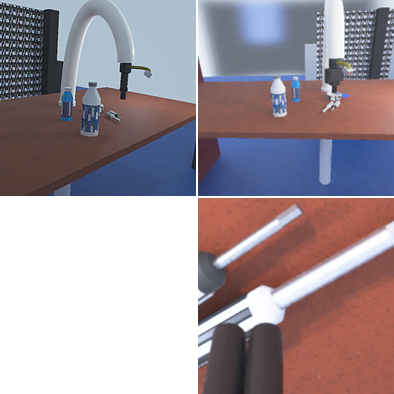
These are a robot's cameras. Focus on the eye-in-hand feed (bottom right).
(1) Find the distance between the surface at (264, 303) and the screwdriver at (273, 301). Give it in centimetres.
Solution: 0.5 cm.
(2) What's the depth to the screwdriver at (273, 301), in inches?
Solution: 9.0 in.
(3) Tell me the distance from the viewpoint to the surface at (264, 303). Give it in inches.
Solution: 8.9 in.
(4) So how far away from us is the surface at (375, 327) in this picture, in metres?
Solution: 0.253 m.
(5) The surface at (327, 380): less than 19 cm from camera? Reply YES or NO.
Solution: NO.
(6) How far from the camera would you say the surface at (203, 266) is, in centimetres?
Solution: 21.7 cm.
